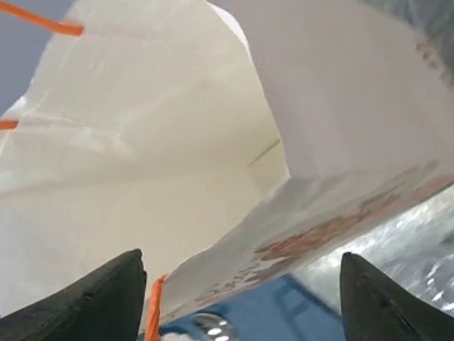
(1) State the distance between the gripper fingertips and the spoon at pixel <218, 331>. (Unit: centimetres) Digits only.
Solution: 40.6
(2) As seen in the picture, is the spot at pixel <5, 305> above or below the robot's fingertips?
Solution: below
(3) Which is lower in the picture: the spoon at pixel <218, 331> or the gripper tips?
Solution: the spoon at pixel <218, 331>
